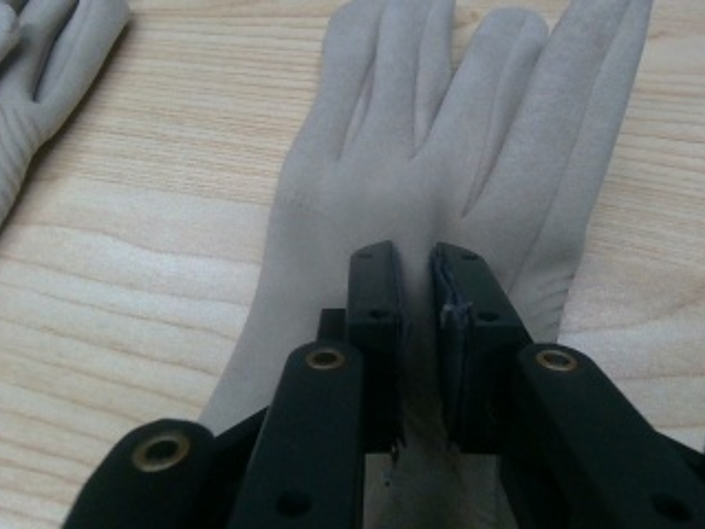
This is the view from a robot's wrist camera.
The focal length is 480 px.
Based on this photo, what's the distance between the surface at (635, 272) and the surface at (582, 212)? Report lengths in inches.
1.3 in.

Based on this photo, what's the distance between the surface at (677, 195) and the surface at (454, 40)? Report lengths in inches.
3.5 in.

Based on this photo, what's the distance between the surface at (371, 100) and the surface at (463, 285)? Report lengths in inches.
3.0 in.

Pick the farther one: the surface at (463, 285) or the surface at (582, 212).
The surface at (582, 212).

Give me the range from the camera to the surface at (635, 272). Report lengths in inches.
4.8 in.

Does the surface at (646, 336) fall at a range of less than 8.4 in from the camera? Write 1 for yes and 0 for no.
1

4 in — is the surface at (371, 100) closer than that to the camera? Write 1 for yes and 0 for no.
0

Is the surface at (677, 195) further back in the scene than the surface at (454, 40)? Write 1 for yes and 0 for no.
0

